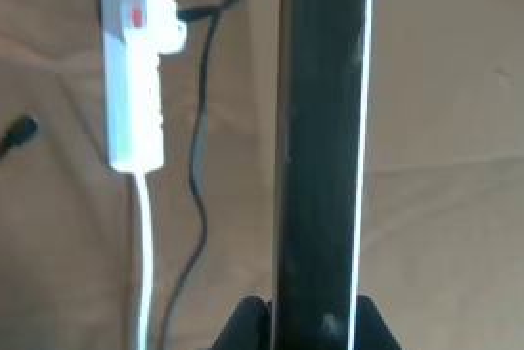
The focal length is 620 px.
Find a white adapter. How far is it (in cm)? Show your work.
Pixel: (140, 25)
Opposite edges: (105, 56), (175, 52)
Span in the image = sqrt((175 - 105)^2 + (56 - 52)^2) = 70 px
True span ≈ 6.3 cm
Depth = focal length * true span / span in the image = 620 * 6.3 / 70 = 55.8 cm
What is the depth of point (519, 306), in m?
0.814
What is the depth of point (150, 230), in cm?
54.9
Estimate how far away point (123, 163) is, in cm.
52.0
